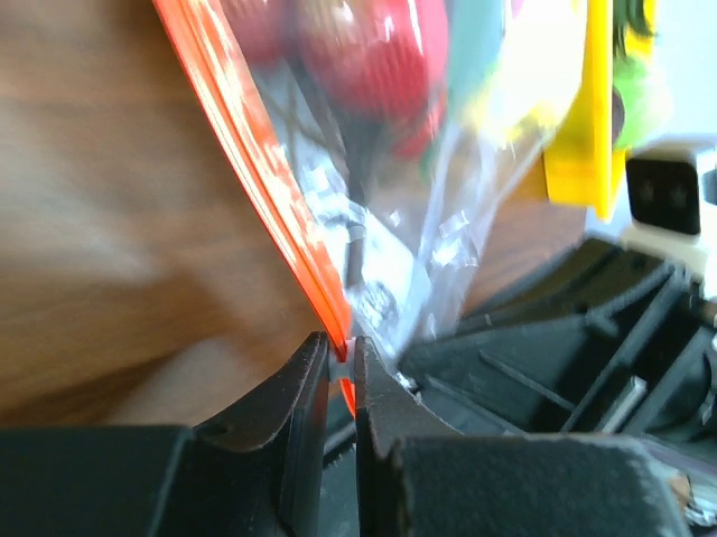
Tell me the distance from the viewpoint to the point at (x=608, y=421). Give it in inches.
7.2 inches
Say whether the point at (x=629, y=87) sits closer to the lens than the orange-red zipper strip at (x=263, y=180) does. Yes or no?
No
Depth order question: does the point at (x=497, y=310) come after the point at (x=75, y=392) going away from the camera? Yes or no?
Yes
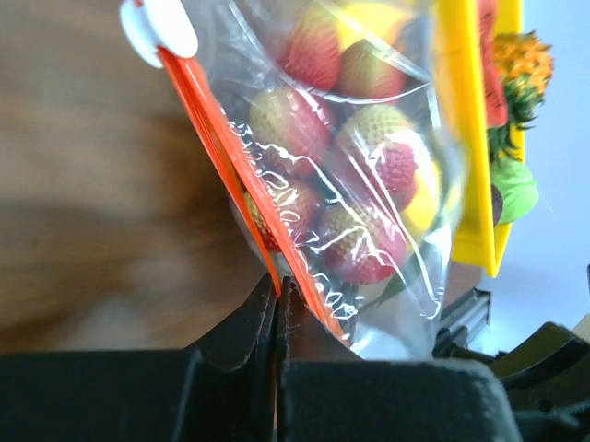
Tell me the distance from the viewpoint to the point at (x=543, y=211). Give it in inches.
27.1 inches
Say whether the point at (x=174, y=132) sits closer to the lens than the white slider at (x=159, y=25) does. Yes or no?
No
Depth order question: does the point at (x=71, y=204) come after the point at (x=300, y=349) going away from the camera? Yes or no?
Yes
